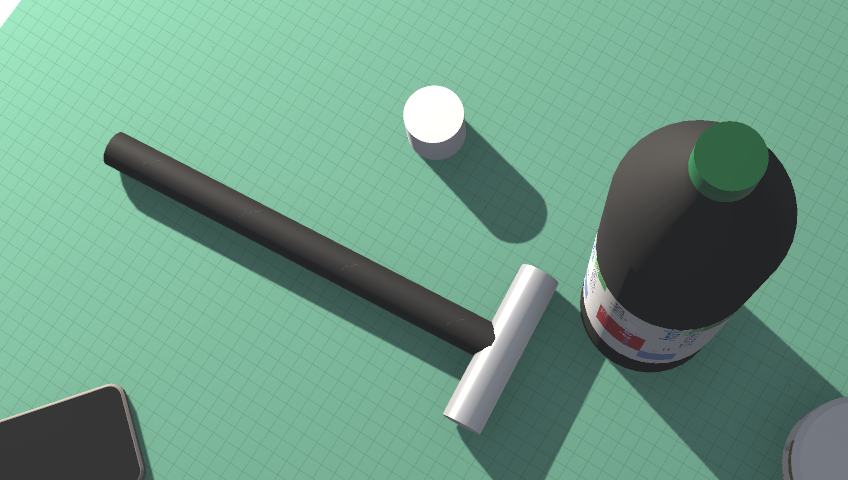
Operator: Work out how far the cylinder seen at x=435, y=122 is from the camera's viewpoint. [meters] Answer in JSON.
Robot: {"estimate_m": 0.799}
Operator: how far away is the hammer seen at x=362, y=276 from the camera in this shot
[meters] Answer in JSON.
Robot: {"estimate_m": 0.787}
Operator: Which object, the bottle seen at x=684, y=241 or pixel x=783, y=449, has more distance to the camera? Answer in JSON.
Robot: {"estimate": "pixel x=783, y=449"}
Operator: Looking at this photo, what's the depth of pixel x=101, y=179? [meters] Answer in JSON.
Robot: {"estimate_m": 0.843}
